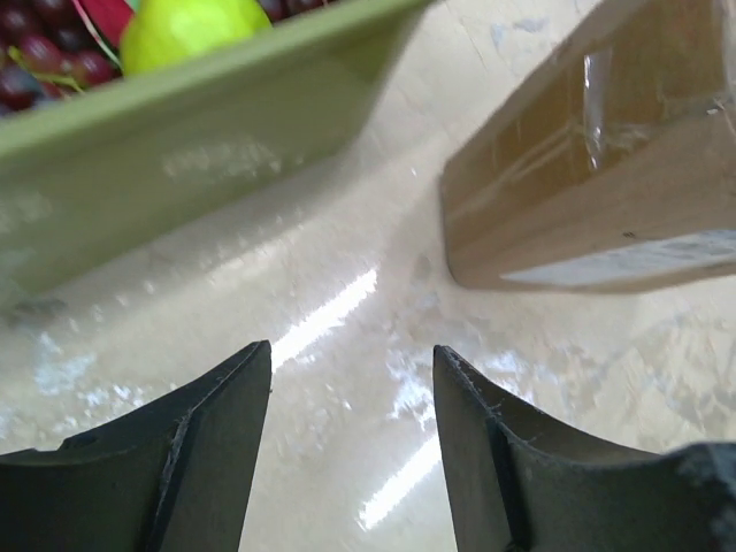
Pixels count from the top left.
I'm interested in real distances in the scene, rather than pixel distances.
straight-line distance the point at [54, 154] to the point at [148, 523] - 13 cm
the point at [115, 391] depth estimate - 26 cm
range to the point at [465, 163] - 30 cm
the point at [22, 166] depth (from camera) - 14 cm
